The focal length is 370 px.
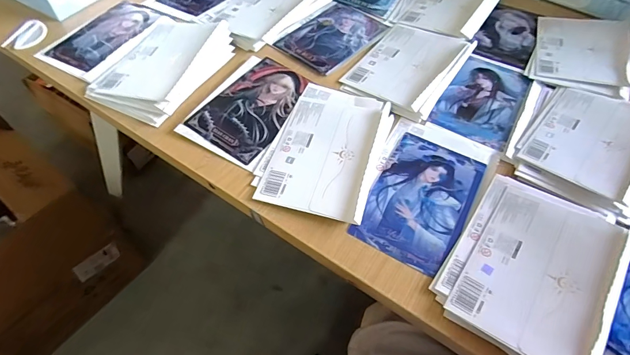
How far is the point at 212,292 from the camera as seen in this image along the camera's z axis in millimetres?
1076

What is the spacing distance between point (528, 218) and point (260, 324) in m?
0.83

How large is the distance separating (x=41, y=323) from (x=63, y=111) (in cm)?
65.8

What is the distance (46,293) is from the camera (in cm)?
84.5

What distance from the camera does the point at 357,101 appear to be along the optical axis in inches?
20.25

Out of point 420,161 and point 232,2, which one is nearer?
point 420,161

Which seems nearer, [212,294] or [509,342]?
[509,342]

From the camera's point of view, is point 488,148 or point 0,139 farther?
point 0,139

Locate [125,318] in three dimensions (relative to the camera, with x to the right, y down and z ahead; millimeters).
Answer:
(-529, 393, 1029)

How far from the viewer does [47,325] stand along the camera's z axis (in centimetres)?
92.3

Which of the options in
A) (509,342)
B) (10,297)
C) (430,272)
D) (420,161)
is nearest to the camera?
(509,342)

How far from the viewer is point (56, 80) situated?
1.773 ft

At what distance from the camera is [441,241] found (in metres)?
0.40

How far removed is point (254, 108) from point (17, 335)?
0.86 metres

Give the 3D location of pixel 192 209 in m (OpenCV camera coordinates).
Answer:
(-0.427, 0.112, 1.288)

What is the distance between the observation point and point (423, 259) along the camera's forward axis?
39.1 centimetres

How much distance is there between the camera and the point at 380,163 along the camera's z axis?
46.3 cm

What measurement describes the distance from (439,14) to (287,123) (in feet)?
1.19

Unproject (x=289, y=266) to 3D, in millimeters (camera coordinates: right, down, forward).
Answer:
(-76, 264, 1095)

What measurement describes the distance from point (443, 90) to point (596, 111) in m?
0.21

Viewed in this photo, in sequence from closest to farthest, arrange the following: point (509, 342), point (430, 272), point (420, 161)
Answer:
point (509, 342)
point (430, 272)
point (420, 161)

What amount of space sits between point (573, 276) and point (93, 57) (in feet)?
2.25

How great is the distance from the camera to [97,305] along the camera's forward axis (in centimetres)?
103.7
